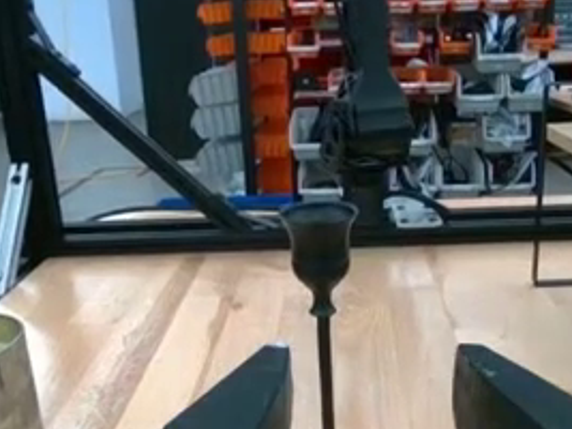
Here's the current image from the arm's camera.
<question>how far away is the spot at pixel x=125, y=234 from the spot at pixel x=410, y=367
(Unit: centimeters)</question>
<answer>About 41.4 cm.</answer>
<question>Can you tell me which is farther away, the spot at pixel x=211, y=290 or the spot at pixel x=264, y=406?</question>
<answer>The spot at pixel x=211, y=290.</answer>
<question>What's the camera's distance to the spot at pixel x=221, y=350 (centimeters)?</question>
<answer>About 53.7 cm.</answer>
<question>which one is more distant the spot at pixel x=410, y=367 or the spot at pixel x=534, y=110</question>
<answer>The spot at pixel x=534, y=110.</answer>
<question>How far away from the viewer does the spot at pixel x=125, y=234 sit (centimeters)?</question>
<answer>About 79.2 cm.</answer>
<question>The spot at pixel x=318, y=93 — depth (centimeters)?</question>
<answer>About 254.5 cm.</answer>
<question>Distance between the spot at pixel x=221, y=350 and the spot at pixel x=534, y=110 please
(Unit: centimeters)</question>
<answer>About 199.3 cm.</answer>
